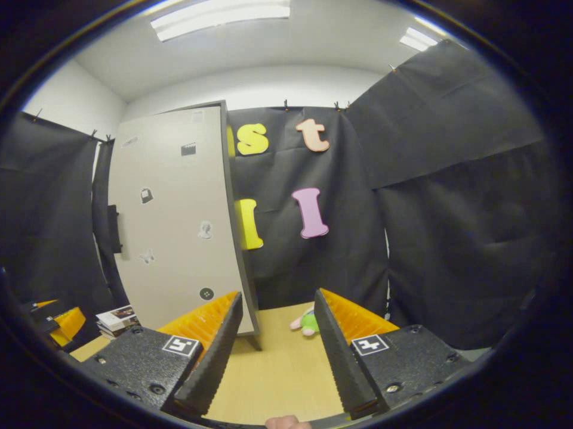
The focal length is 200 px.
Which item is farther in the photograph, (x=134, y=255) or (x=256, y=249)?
(x=256, y=249)

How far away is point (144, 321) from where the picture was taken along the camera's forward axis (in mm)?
409

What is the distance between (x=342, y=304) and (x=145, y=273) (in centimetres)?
56.8

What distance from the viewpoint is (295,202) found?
1137mm

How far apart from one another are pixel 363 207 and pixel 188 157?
3.309 feet

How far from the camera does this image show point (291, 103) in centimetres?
124.2

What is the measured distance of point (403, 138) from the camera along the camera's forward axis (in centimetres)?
80.5

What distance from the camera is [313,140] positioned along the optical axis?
1.177 meters

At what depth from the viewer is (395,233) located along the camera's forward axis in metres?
1.015

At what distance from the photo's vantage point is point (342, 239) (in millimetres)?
1119

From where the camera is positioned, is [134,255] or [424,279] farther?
[424,279]

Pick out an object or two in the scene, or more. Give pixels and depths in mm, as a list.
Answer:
- cabinet door (171, 220): 463 mm

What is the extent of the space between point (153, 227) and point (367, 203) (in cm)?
113.0

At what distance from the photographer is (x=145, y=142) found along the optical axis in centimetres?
46.7

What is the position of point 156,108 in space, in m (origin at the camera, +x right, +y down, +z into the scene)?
(-1.235, -1.188, 1.263)

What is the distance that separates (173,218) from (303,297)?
95.1 cm

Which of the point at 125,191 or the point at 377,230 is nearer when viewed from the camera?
the point at 125,191

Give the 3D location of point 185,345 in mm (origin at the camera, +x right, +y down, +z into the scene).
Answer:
(-45, 69, 60)
